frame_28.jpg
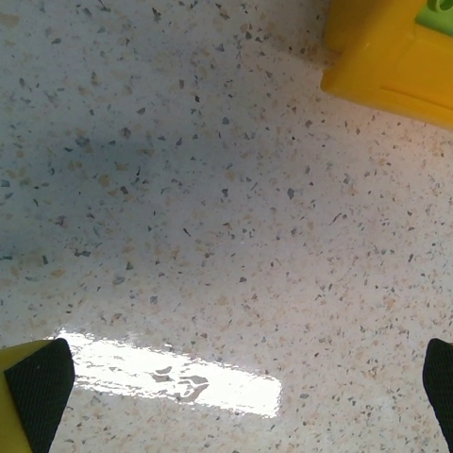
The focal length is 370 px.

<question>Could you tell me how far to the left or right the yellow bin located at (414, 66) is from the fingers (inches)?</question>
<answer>2.1 inches to the right</answer>
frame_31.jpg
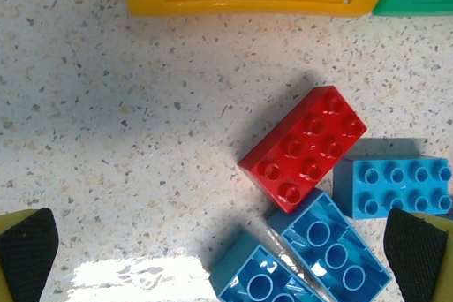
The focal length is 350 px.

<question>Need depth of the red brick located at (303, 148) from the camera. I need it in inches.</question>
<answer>6.7 inches</answer>
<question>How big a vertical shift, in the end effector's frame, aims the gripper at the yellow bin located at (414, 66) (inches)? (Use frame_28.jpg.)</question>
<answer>2.6 inches up</answer>
